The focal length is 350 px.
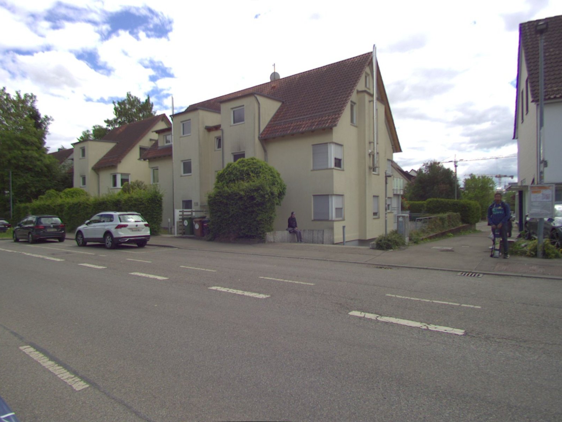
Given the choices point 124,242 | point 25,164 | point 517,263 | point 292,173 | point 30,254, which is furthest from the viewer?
point 25,164

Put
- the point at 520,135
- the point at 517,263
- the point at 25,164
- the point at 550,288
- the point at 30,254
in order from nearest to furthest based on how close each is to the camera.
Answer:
1. the point at 550,288
2. the point at 517,263
3. the point at 30,254
4. the point at 520,135
5. the point at 25,164

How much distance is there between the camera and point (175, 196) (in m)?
25.4

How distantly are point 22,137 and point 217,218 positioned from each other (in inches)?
1231

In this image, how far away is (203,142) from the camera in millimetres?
24151

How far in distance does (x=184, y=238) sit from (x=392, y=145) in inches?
686

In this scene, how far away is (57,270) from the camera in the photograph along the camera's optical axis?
9.25 meters

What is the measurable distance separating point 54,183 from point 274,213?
110ft

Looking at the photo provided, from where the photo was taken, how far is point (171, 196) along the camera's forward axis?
27265 millimetres

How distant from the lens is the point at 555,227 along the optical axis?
10833 millimetres

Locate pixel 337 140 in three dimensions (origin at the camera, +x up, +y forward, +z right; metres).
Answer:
(3.77, 19.63, 3.08)

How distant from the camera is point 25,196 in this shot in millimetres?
35305

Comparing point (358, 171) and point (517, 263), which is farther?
point (358, 171)

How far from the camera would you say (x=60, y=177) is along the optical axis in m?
37.8

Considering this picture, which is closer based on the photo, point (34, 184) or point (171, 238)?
point (171, 238)

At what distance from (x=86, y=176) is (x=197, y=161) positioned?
16.1 m

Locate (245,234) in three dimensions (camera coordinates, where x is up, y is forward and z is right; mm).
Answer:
(-1058, 16366, -1688)

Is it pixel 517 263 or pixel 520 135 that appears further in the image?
pixel 520 135

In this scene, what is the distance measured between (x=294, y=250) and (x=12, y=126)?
3821 cm

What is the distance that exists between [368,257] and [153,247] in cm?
988

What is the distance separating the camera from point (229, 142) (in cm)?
2223

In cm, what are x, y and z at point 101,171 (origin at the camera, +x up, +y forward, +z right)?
(379, 3343, -1771)

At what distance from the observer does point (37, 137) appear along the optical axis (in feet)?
124
